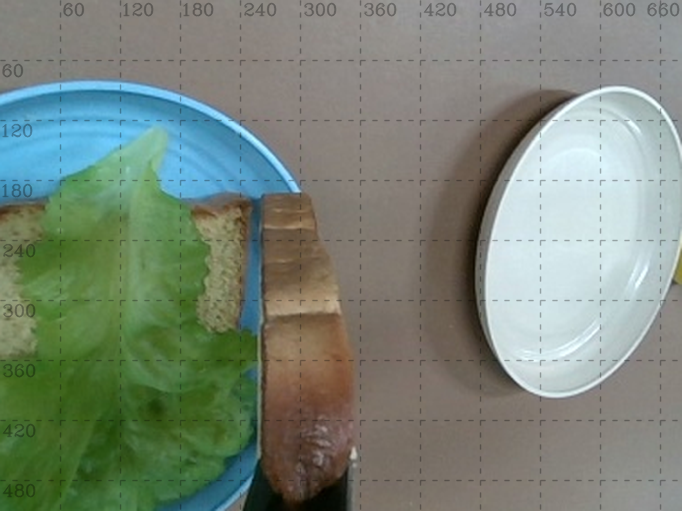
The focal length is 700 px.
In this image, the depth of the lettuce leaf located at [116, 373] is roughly 265 millimetres.
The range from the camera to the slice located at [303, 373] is 142 millimetres.
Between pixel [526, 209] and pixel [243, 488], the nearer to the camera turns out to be pixel [243, 488].
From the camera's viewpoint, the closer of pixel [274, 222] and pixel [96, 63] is pixel [274, 222].
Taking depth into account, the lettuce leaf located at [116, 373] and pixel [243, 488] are 89 millimetres apart.
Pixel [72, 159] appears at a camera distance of 262 millimetres.
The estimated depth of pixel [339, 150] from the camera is 337 millimetres.
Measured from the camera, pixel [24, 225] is 251 millimetres away.
